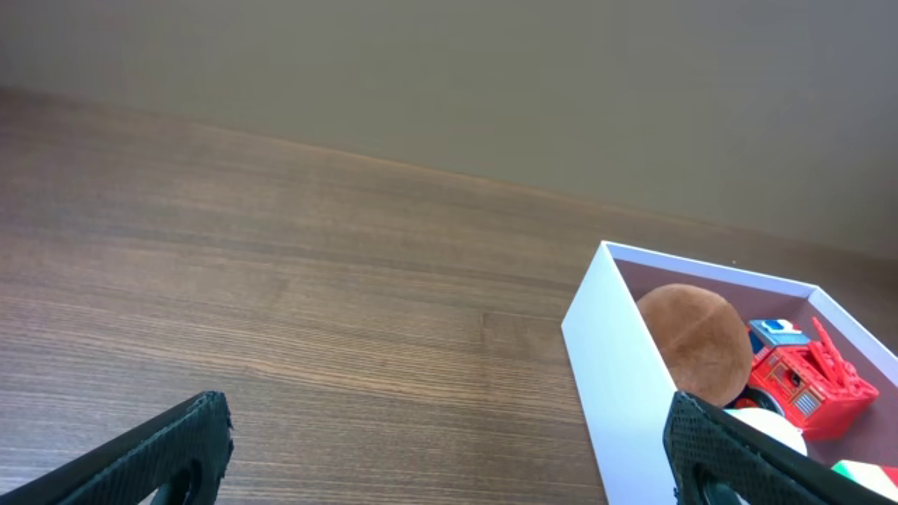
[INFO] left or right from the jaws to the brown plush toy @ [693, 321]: right
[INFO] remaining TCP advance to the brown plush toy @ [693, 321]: 19.3 centimetres
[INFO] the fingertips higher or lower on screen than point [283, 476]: higher
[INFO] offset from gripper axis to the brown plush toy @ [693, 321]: right: 17.0 centimetres and down: 11.0 centimetres
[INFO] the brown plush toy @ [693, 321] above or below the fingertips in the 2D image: above
